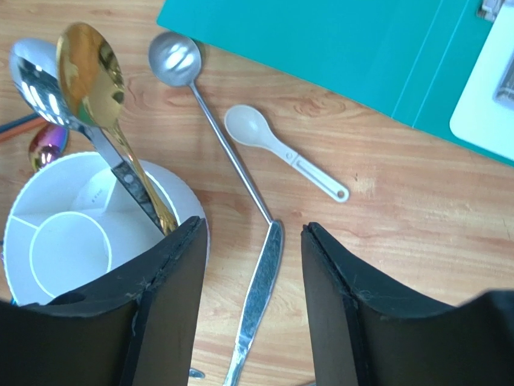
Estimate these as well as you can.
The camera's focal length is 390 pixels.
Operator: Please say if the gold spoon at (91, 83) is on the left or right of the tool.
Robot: left
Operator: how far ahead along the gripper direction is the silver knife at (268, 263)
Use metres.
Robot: 0.089 m
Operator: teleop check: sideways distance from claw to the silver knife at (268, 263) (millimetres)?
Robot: right 13 mm
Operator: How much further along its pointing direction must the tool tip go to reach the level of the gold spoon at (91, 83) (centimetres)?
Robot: 10.8 cm
